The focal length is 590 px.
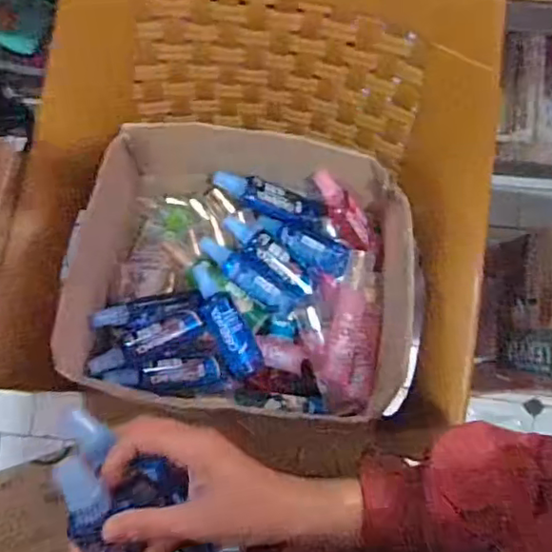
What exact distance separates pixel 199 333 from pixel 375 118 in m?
0.335

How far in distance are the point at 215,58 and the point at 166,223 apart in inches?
9.05

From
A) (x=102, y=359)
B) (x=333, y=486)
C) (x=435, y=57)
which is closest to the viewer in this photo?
(x=333, y=486)

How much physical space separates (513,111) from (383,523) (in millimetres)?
987

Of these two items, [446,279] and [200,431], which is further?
[446,279]

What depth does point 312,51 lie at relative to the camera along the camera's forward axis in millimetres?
649

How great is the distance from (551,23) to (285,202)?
79.1 centimetres

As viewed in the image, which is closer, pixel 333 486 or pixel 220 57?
pixel 333 486

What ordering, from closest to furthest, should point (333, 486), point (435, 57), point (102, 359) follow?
point (333, 486) < point (435, 57) < point (102, 359)

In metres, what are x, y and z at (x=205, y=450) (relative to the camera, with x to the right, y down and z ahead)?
(-0.047, 0.116, 0.390)

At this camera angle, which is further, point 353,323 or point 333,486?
point 353,323

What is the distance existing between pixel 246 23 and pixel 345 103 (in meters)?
0.148

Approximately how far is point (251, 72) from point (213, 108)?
85 mm

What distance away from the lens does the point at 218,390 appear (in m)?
0.711

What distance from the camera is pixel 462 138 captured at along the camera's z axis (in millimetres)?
667

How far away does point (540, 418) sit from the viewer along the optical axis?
51.53 inches

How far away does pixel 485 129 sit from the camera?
64.6 centimetres

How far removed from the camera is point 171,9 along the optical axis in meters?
0.618

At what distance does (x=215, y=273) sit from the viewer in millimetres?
754

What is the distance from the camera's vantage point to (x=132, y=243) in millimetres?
779

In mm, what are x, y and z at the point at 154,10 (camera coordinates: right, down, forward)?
(-127, -278, 618)

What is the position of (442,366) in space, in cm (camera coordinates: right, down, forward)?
(21.1, 11.5, 74.8)

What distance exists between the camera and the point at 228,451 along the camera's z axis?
0.399 meters
